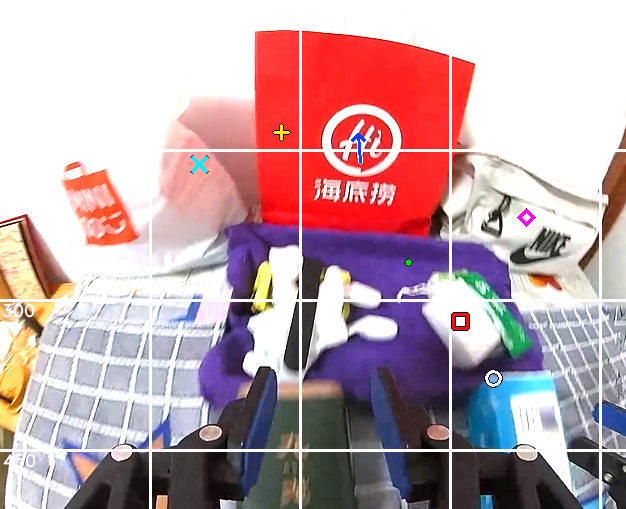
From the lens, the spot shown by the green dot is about 38 centimeters away.
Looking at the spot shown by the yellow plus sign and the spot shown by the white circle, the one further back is the spot shown by the yellow plus sign.
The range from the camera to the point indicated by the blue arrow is 30 centimeters.
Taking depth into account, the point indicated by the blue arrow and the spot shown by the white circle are 27 centimeters apart.
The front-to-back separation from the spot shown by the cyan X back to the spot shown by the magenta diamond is 6 centimeters.
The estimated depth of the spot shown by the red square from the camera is 27 centimeters.
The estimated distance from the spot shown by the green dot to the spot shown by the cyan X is 28 centimeters.
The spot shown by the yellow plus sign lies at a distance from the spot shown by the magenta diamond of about 34 centimeters.
